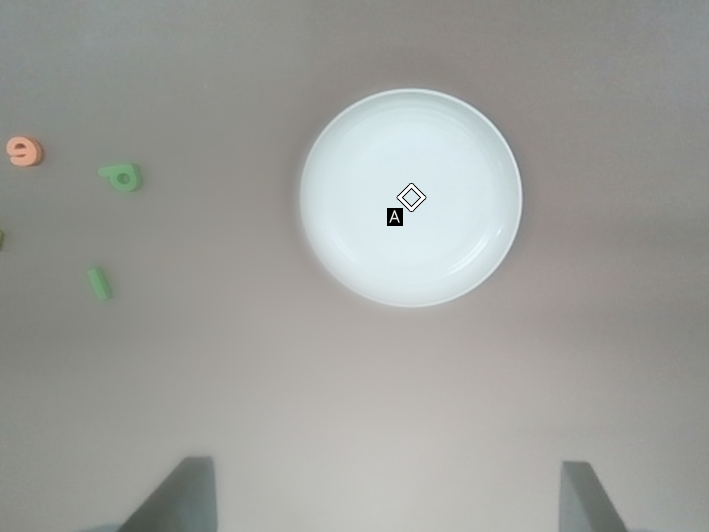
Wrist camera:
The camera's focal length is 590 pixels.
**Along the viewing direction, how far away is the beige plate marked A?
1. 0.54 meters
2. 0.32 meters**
1

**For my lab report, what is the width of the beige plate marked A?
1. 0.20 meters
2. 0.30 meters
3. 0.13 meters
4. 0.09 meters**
1

